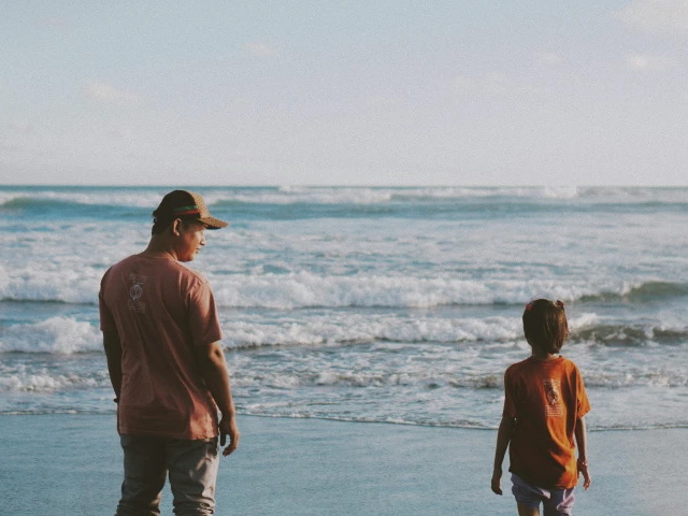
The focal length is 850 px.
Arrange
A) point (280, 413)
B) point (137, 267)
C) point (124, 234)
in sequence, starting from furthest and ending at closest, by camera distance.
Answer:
point (124, 234) > point (280, 413) > point (137, 267)

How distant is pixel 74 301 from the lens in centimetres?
1378

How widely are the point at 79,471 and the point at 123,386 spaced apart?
242 centimetres

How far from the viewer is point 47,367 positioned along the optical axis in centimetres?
908

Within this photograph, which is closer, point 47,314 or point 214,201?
point 47,314

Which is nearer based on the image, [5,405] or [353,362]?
[5,405]

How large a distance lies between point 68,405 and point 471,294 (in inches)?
330

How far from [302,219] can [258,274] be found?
14.5 m

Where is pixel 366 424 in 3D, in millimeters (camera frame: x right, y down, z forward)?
(172, 1293, 6615)

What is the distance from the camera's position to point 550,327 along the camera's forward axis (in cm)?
320

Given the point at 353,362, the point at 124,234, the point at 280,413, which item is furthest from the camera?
the point at 124,234

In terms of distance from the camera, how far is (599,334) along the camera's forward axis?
1120 centimetres

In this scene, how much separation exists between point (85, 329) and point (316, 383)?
3622 millimetres

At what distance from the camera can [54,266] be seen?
16.7 meters

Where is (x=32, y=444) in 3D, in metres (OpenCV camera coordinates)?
(-2.17, 1.30, 5.97)

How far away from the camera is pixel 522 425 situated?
330 cm

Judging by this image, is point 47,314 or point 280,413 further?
point 47,314

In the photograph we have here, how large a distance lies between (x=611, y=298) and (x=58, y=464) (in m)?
11.1

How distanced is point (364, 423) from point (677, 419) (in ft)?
8.18

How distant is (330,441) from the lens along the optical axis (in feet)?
19.9

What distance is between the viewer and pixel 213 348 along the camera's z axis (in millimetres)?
3089

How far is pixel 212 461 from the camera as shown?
3197 millimetres

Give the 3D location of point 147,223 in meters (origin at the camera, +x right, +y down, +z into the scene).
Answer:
(-6.81, -1.21, 29.63)
